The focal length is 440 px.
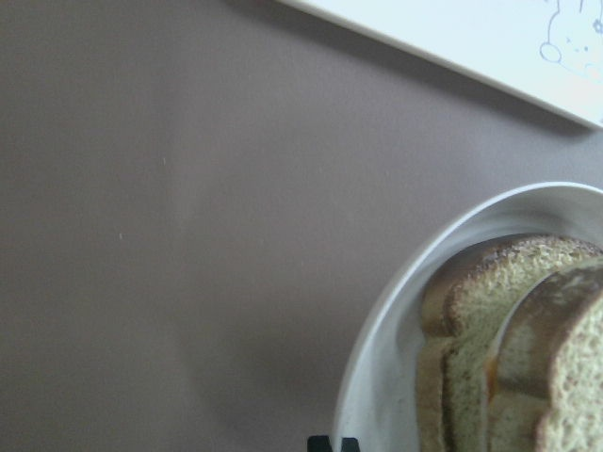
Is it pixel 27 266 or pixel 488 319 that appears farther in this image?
pixel 27 266

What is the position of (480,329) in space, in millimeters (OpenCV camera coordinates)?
(61, 34, 148)

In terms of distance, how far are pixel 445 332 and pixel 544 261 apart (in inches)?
1.77

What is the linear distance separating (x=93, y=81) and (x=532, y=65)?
259 millimetres

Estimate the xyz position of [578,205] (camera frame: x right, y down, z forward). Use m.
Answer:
(0.126, -0.010, 0.200)

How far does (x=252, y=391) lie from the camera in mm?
222

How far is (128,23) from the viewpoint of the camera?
0.20 metres

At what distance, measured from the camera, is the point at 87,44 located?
0.20 m

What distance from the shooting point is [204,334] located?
0.703 ft

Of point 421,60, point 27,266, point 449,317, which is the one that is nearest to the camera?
point 449,317

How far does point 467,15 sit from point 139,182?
21.4 cm

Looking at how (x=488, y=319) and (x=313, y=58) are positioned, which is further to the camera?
(x=313, y=58)

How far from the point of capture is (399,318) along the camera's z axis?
0.17 m

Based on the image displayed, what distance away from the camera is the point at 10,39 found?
18.5cm

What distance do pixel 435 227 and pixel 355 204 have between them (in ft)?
0.18

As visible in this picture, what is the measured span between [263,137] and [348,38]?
2.91 inches

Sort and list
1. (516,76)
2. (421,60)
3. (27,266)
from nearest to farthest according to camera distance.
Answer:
(27,266), (421,60), (516,76)

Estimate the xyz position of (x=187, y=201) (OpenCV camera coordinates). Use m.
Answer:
(-0.055, -0.013, 0.211)

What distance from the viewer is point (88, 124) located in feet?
0.64

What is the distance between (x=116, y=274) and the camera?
0.20 m

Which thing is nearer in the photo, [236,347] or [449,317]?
[449,317]

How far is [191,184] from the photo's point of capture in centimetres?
21.2

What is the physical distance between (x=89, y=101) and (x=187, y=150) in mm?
47
